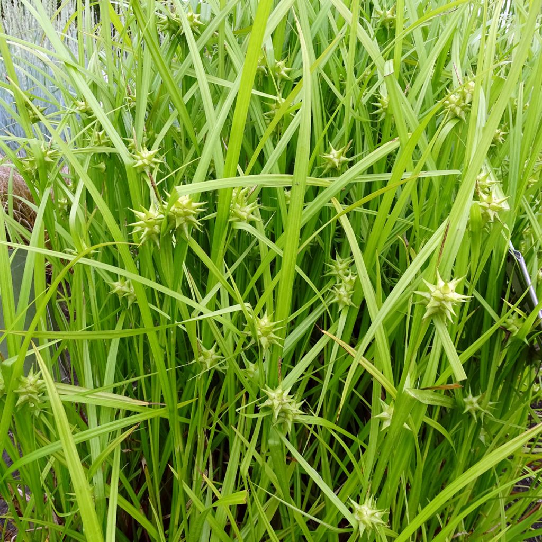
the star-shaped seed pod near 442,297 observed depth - 15.4 inches
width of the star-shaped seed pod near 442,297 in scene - 1.1 inches
